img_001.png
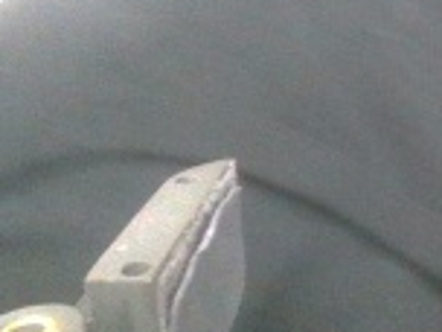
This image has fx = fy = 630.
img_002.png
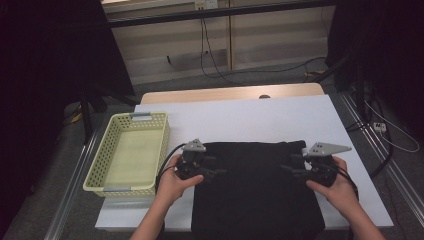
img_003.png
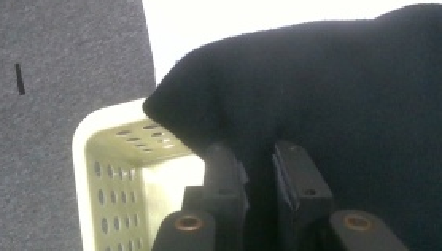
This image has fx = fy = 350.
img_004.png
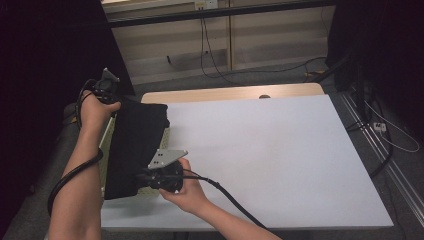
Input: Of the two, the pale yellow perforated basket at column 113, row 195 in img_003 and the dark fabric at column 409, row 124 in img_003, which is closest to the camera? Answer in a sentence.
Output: The nearer to the camera, of the pale yellow perforated basket at column 113, row 195 in img_003 and the dark fabric at column 409, row 124 in img_003, is the dark fabric.
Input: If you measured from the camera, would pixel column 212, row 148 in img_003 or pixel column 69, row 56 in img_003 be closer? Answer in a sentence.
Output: Comparing pixel column 212, row 148 in img_003 and pixel column 69, row 56 in img_003, the smaller distance from the camera belongs to pixel column 212, row 148 in img_003.
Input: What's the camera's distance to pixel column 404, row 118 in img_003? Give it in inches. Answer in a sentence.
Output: The photo places pixel column 404, row 118 in img_003 at a depth of 5.1 inches.
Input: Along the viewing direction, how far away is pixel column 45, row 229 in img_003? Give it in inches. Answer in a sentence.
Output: From the look of it, pixel column 45, row 229 in img_003 is 36.3 inches from the camera.
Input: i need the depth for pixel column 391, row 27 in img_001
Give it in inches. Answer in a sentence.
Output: From where the picture was taken, pixel column 391, row 27 in img_001 is about 8.6 inches away.
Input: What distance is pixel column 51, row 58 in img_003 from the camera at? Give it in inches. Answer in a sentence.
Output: The camera is separated from pixel column 51, row 58 in img_003 by 40.1 inches.
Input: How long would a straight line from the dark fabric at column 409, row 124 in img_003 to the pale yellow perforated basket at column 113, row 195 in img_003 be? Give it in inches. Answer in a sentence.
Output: The dark fabric at column 409, row 124 in img_003 and the pale yellow perforated basket at column 113, row 195 in img_003 are 6.1 inches apart.
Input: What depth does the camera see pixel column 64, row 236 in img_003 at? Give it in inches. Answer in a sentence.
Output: The range from the camera to pixel column 64, row 236 in img_003 is 36.1 inches.
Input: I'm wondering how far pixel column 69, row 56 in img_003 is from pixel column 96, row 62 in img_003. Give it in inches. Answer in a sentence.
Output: The segment joining pixel column 96, row 62 in img_003 and pixel column 69, row 56 in img_003 has a length of 3.3 inches.
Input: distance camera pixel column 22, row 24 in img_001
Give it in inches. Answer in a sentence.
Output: Pixel column 22, row 24 in img_001 is at a depth of 7.8 inches.
